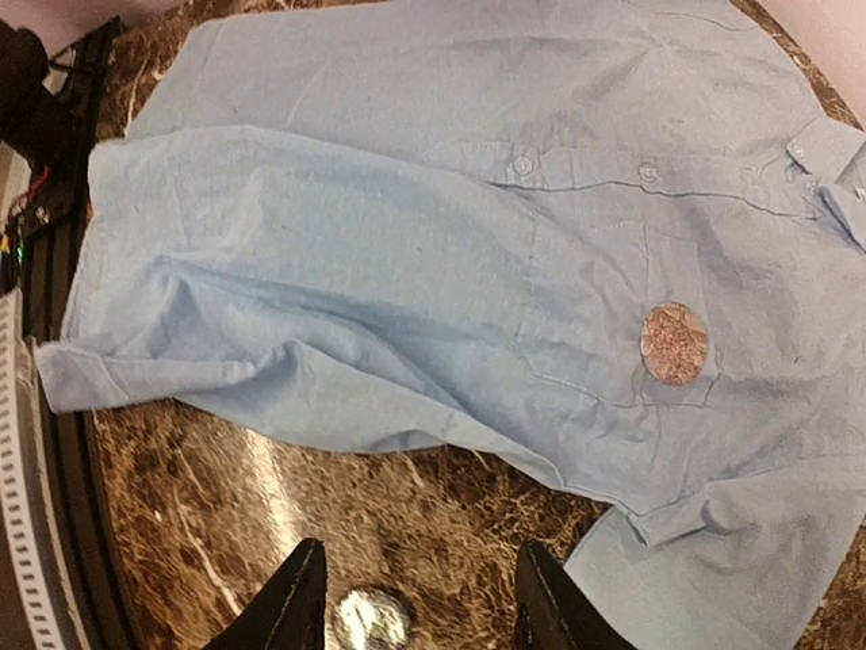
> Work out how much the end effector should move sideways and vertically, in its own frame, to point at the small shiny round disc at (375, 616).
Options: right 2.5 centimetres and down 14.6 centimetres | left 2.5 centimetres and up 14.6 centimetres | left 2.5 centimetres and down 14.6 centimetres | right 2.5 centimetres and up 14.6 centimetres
left 2.5 centimetres and down 14.6 centimetres
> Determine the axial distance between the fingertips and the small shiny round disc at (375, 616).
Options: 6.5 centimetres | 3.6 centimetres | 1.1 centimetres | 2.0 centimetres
6.5 centimetres
